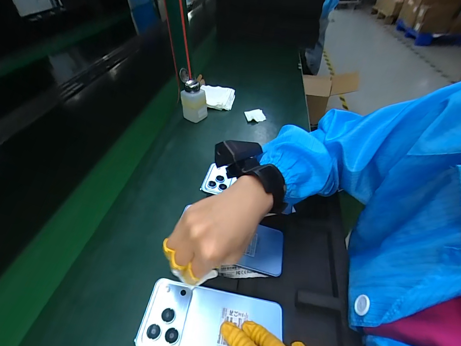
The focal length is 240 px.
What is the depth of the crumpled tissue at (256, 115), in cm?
67.9
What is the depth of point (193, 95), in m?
0.620
